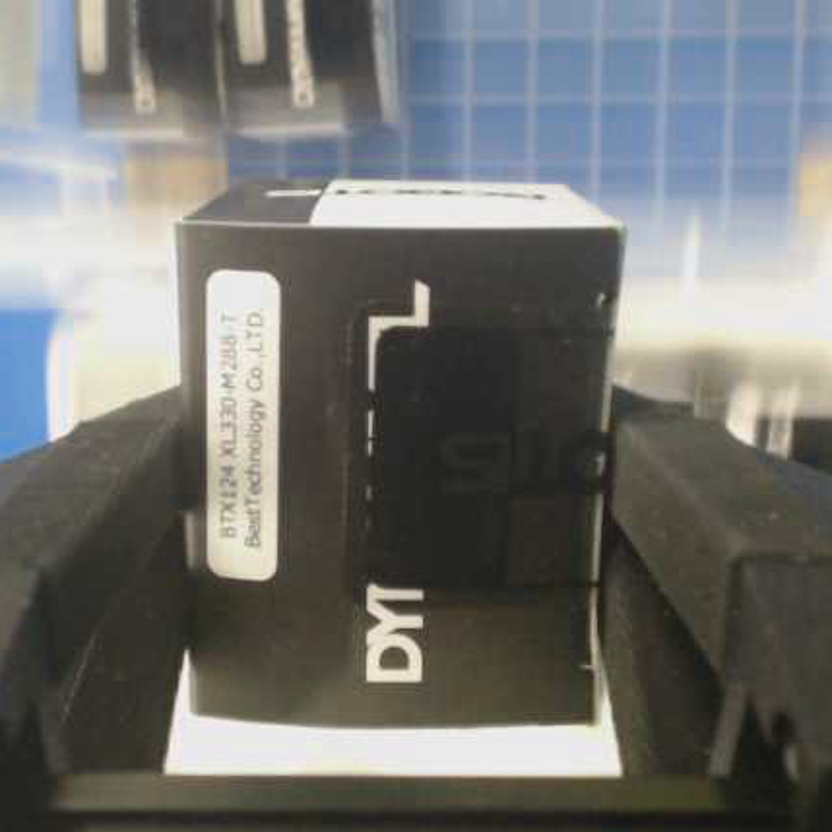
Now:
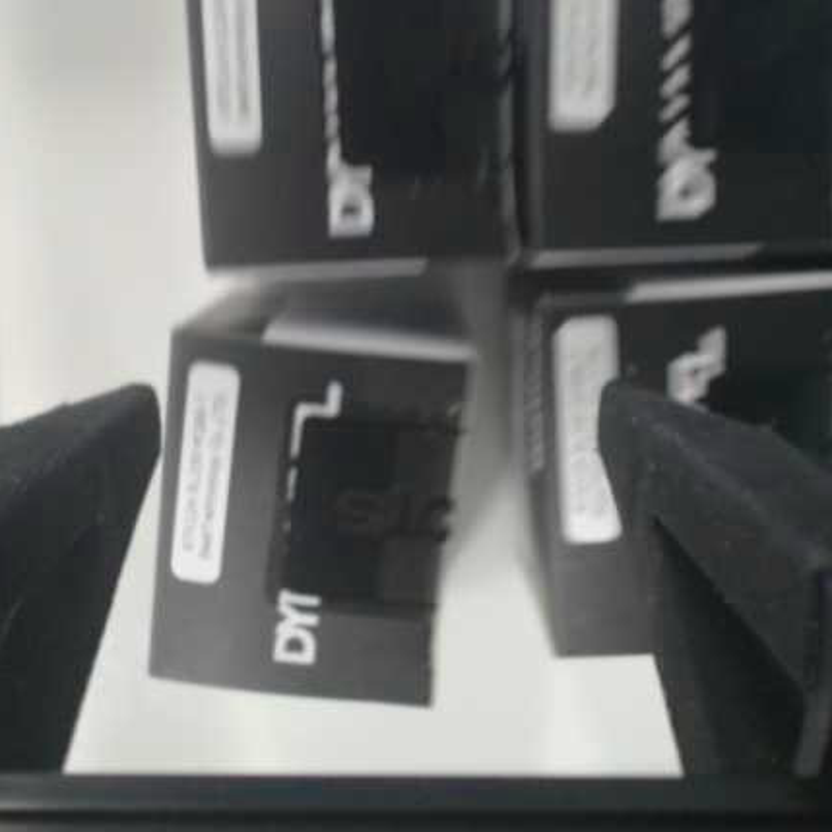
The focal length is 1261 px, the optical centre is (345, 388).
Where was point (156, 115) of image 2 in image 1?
hidden
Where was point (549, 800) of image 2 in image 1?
on the gripper
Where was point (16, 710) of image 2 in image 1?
on the gripper
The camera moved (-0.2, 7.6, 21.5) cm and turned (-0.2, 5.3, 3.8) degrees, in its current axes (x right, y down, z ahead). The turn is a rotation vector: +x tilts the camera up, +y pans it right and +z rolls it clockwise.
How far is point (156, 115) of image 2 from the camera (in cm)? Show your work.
Same point in image 1: hidden, so can't triangulate
Depth by eye: about 24.5 cm
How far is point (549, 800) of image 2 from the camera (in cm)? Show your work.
Same point in image 1: it moves with the camera, so can't triangulate
Depth by eye: about 7.2 cm
